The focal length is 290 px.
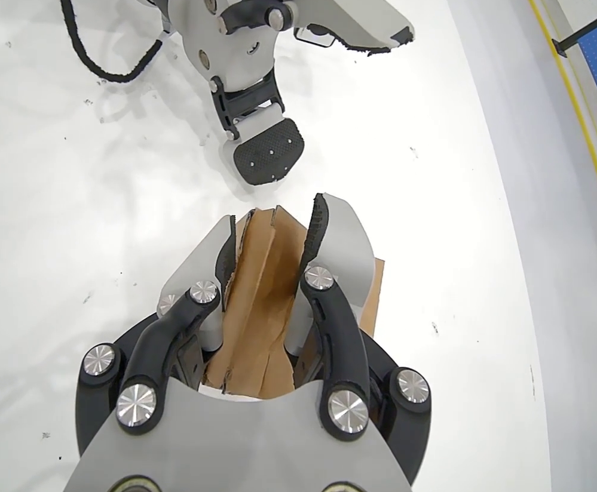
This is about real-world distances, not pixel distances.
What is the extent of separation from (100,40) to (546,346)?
1.931 metres

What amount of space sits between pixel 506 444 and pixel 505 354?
0.083 meters

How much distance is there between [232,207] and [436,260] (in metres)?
0.207

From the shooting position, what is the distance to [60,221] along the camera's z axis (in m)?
0.170

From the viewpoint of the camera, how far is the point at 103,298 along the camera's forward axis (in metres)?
0.176

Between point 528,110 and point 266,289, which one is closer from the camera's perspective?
point 266,289

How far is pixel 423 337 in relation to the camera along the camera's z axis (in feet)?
0.926

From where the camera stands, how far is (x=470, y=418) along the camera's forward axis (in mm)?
291

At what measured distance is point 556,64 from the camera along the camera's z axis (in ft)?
6.572

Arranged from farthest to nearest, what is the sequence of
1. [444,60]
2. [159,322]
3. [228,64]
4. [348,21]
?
[444,60], [228,64], [348,21], [159,322]

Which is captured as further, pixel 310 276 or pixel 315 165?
pixel 315 165

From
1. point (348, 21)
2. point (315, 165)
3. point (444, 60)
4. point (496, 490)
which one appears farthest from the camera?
point (444, 60)

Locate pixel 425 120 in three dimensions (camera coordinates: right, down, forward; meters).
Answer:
(0.143, -0.142, 0.331)

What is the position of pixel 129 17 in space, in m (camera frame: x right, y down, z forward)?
(-0.145, -0.197, 0.205)

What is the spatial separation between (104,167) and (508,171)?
5.926 feet

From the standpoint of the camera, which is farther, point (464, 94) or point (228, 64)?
point (464, 94)

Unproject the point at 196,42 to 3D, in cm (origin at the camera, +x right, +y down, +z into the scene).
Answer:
(-6.2, -12.4, 15.4)

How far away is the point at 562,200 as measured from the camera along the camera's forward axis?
1.720 meters

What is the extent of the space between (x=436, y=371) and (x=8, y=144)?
0.384 metres

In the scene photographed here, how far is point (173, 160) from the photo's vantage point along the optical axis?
8.14 inches

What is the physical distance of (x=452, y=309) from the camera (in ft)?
0.992

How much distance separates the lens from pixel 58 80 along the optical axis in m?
0.176

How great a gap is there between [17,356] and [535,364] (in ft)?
1.512
